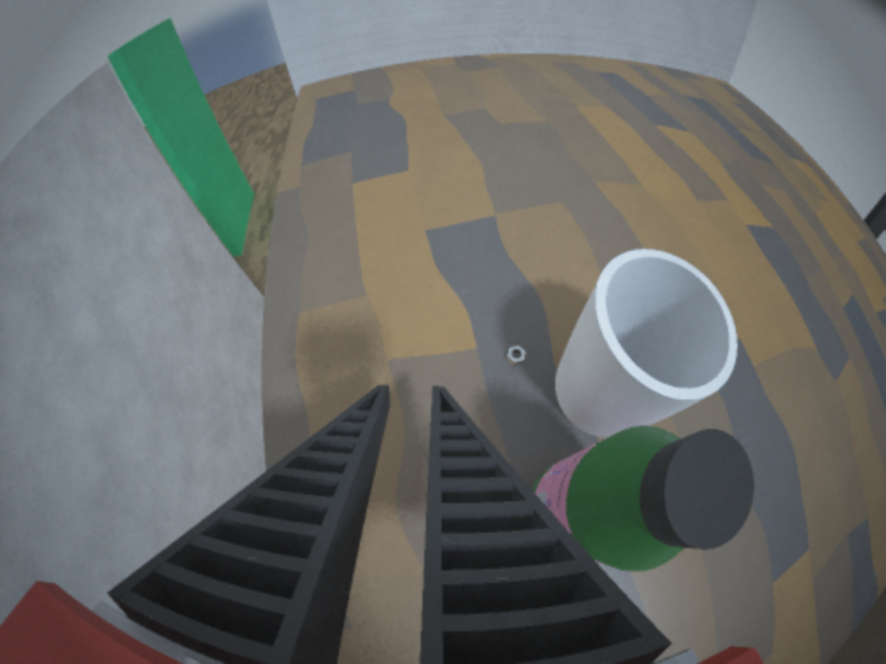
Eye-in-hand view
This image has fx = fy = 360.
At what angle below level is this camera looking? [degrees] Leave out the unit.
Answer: 62
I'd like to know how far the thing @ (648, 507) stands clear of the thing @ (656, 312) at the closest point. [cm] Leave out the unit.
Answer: 1.2
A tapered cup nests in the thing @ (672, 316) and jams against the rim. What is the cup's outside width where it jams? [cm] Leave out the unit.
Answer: 6.1
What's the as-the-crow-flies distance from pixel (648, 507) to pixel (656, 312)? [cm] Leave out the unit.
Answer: 12.6
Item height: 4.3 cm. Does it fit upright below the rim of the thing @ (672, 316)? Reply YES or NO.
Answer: YES
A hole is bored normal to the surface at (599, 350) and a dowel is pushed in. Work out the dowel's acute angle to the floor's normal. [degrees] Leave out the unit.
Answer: 90
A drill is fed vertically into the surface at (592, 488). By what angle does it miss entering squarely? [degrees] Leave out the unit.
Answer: 63
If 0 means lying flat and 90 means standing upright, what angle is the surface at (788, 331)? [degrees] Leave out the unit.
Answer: 0
